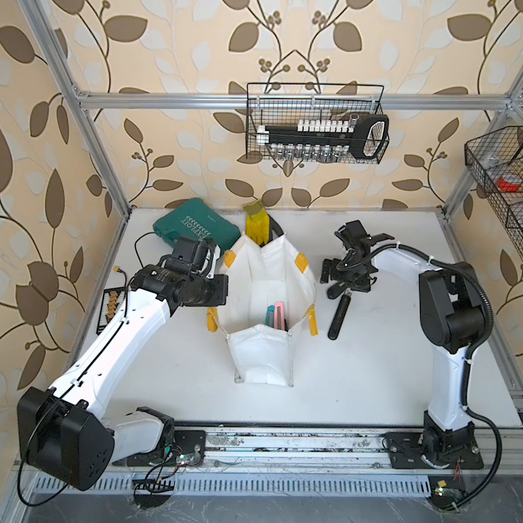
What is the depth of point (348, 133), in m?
0.843
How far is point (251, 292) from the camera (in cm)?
101.5
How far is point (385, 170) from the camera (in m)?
1.132
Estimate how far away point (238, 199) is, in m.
1.226
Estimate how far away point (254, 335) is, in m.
0.721
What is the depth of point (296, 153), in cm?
89.6
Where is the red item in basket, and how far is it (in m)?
(502, 185), 0.821 m
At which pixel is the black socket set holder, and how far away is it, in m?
(328, 139), 0.860 m
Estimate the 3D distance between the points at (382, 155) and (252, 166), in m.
0.423
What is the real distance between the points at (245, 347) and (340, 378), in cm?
28.6
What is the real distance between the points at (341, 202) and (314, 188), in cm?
12.7
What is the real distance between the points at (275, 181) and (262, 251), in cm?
39.7
